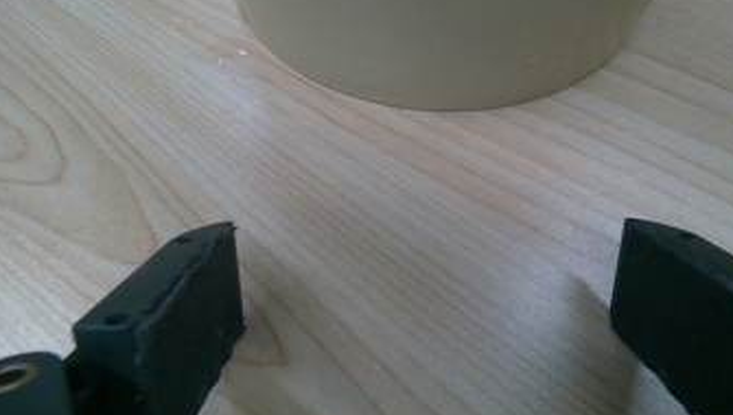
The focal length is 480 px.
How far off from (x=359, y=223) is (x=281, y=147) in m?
0.031

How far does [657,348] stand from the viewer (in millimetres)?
78

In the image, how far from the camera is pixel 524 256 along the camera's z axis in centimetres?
10.7

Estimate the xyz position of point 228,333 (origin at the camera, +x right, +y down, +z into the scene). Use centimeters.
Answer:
(-2.4, 2.2, 8.4)

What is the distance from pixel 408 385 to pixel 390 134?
0.208ft

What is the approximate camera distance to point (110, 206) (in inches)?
4.62

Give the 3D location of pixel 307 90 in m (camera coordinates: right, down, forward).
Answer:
(-0.016, -0.033, 0.134)

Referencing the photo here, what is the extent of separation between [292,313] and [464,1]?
7.5cm

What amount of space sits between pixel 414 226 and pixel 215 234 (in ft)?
0.161

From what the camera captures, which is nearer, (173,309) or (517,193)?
(173,309)

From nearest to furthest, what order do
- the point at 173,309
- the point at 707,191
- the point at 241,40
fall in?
the point at 173,309 → the point at 707,191 → the point at 241,40

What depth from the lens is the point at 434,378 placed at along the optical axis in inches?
3.74

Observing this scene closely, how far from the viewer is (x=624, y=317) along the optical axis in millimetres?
92

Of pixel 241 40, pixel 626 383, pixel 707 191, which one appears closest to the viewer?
pixel 626 383

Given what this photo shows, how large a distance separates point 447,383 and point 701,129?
0.318 ft

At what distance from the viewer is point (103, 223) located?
115 mm

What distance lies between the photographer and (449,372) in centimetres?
9.6

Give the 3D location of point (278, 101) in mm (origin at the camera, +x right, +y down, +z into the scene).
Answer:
(-24, -29, 132)

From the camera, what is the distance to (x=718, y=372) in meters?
0.066

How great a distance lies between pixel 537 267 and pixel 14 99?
147 millimetres

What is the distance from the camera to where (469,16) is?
0.101 meters

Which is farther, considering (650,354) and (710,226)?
(710,226)

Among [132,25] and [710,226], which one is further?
[132,25]
